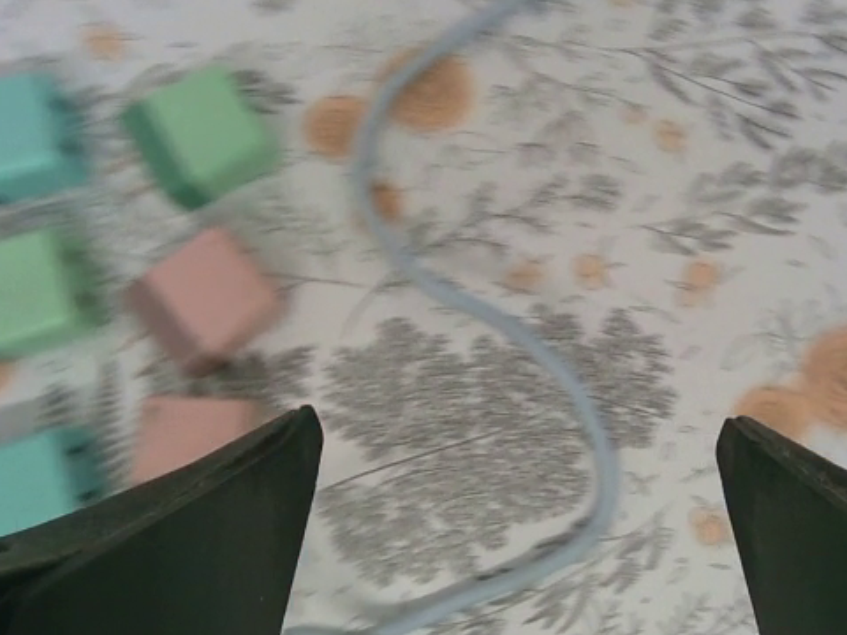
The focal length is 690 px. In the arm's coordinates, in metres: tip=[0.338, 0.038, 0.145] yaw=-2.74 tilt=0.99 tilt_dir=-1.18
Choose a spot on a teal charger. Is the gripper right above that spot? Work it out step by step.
Teal charger: pixel (20, 129)
Spot straight below the gripper: (514, 430)
Offset right in the image ≈ -0.190 m
Offset up in the image ≈ 0.111 m
Image right, in the arm's axes = (cos(yaw), sin(yaw)) = (cos(-2.74), sin(-2.74)) = (-0.920, -0.391)
Image up, in the arm's axes = (-sin(yaw), cos(yaw)) = (0.391, -0.920)
Move = offset right × image right + offset up × image up = -0.190 × (-0.920, -0.391) + 0.111 × (0.391, -0.920) = (0.218, -0.028) m
New position = tip + move = (0.338, 0.038) + (0.218, -0.028) = (0.556, 0.010) m
Distance to move = √(0.218² + (-0.028)²) = 0.220 m
Lined up (within 0.02 m)? 0.220 ≥ 0.02, so no
